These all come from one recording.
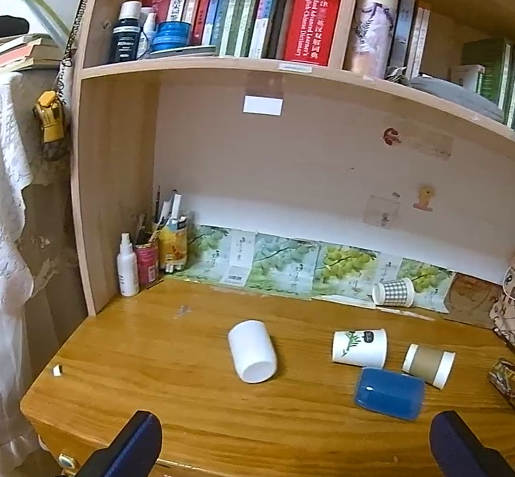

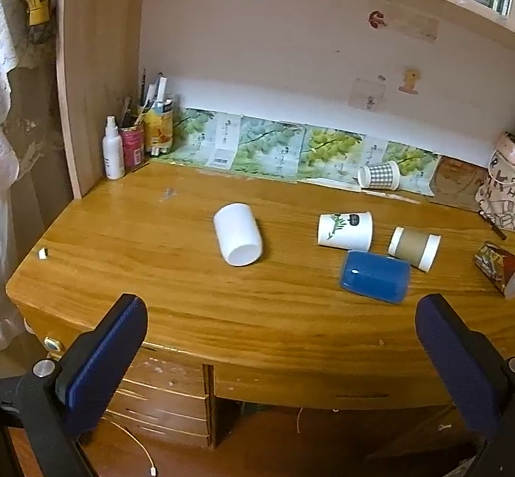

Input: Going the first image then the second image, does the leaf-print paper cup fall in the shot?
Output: no
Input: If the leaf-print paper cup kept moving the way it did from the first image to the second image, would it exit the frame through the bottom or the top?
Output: the top
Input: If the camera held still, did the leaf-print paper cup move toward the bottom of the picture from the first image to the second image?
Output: no
